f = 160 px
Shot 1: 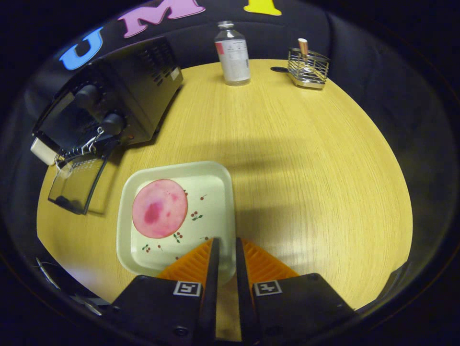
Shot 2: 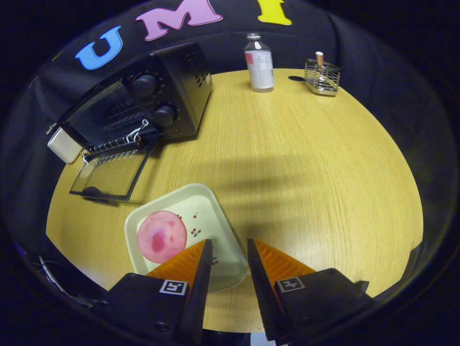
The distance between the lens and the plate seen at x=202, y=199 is 21.0 centimeters.
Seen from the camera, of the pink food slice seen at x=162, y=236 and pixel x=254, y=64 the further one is pixel x=254, y=64.
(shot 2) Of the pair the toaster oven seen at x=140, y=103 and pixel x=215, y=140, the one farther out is pixel x=215, y=140.
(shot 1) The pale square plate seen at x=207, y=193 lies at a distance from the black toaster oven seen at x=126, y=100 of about 17.5 centimeters.
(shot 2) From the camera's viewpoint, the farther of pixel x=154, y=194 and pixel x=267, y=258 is pixel x=154, y=194.
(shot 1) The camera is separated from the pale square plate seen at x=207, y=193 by 18.1 centimeters.
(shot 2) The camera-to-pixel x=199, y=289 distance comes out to 6.7 centimeters.
